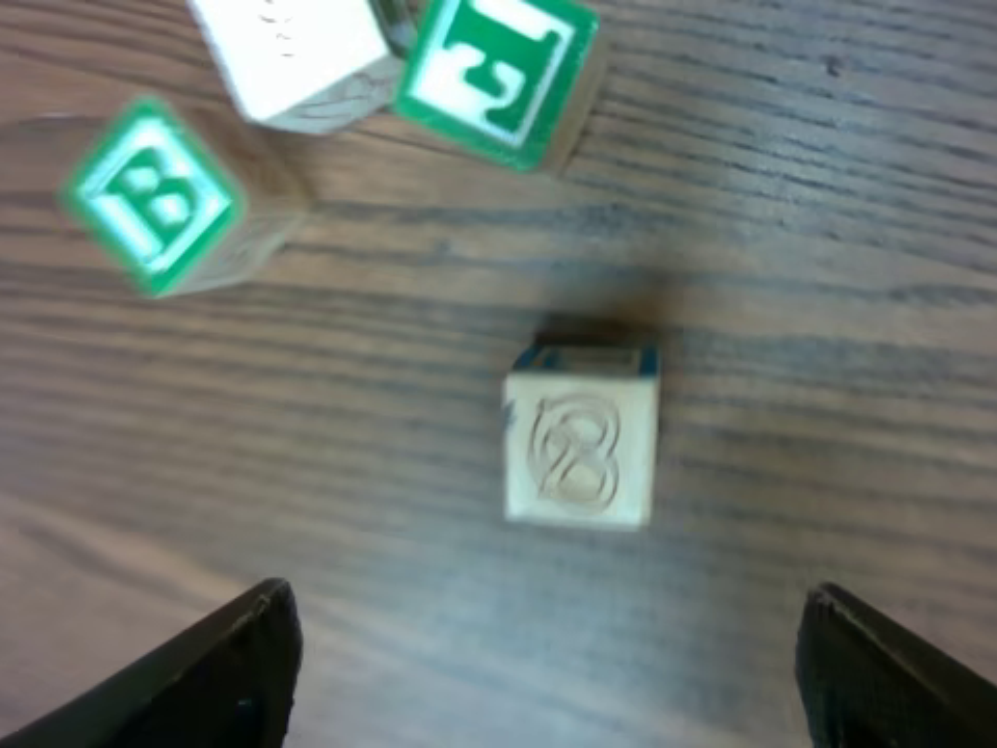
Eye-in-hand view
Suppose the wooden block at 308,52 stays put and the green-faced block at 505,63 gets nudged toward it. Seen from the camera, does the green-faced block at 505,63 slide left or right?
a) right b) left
b)
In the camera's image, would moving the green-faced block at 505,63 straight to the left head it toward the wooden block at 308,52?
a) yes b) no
a)
